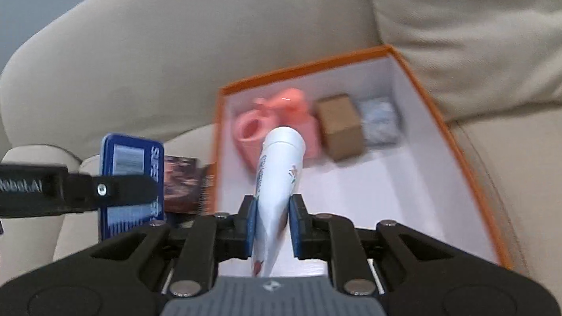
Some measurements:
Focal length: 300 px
How long is the brown cardboard box near (341, 128), as best you can tell (m)? 0.083 metres
What distance is the orange box near (420, 183) from the camera at (m)? 0.337 metres
How wide should I open the fingers to get around the brown cardboard box near (341, 128) (m)? 0.050 metres
